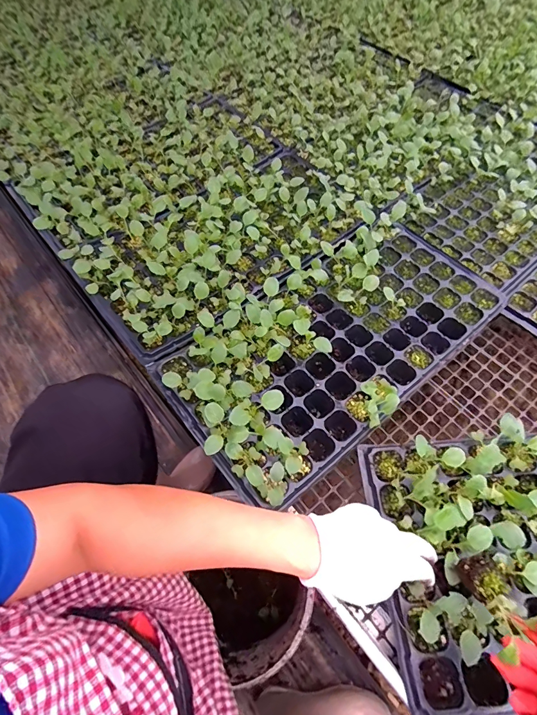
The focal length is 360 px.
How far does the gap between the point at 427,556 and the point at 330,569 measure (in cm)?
10.8

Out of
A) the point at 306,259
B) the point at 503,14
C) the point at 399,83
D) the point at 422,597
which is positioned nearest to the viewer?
the point at 422,597

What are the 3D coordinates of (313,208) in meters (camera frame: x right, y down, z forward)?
(0.083, -0.278, 0.672)

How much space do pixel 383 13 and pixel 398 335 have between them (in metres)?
1.095

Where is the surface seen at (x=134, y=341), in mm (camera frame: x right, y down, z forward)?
(-203, -25, 546)

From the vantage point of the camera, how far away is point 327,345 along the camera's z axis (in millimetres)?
523

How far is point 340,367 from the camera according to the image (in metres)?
0.546

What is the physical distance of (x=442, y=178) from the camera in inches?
29.58

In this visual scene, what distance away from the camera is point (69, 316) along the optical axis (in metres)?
1.051

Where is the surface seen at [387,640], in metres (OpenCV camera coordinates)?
(0.135, 0.321, 0.409)

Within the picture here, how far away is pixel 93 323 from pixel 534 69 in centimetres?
132.7

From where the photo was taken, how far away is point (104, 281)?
58.8cm

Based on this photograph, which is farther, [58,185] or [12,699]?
[58,185]

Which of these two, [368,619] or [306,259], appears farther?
[306,259]

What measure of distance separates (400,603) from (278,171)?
0.732m

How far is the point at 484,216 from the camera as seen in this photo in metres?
0.706

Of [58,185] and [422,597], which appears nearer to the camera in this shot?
[422,597]

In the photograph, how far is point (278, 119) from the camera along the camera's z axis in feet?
2.714

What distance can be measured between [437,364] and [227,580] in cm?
57.3

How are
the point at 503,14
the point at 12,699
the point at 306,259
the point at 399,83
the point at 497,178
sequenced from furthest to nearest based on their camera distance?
the point at 503,14 > the point at 399,83 > the point at 497,178 > the point at 306,259 > the point at 12,699

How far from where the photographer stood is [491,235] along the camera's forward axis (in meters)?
0.680

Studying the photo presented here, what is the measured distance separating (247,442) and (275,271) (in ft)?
0.972

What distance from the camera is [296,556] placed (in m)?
0.335
